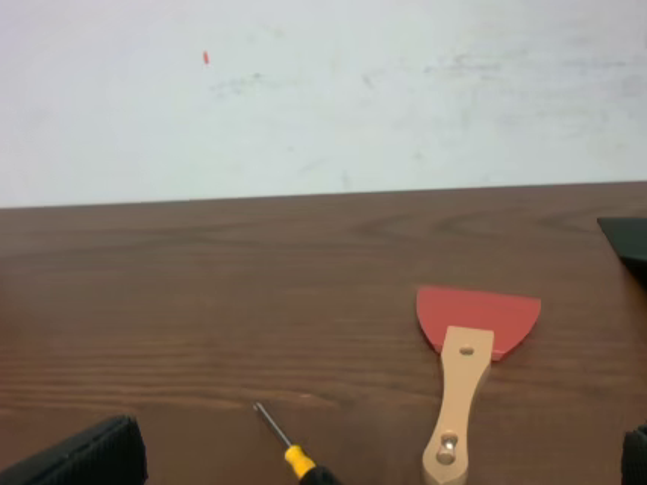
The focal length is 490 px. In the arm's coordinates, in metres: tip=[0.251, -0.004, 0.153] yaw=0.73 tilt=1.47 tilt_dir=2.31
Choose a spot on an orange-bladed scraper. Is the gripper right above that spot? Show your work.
Orange-bladed scraper: pixel (467, 378)
Where the gripper would land: below the image
Gap right in the image: about 0.045 m
Gap up in the image: about 0.169 m
Image right, in the arm's axes = (cos(yaw), sin(yaw)) = (cos(0.73), sin(0.73)) = (0.745, 0.667)
Image up, in the arm's axes = (-sin(yaw), cos(yaw)) = (-0.667, 0.745)
Move = gap right * image right + gap up * image up = 0.045 * (0.745, 0.667) + 0.169 * (-0.667, 0.745) = (-0.079, 0.156) m
Goal = tip + move = (0.251, -0.004) + (-0.079, 0.156) = (0.172, 0.152) m
Distance to move = sqrt((-0.079)^2 + 0.156^2) = 0.175 m
Lined up (within 0.02 m)? 0.175 >= 0.02, so no
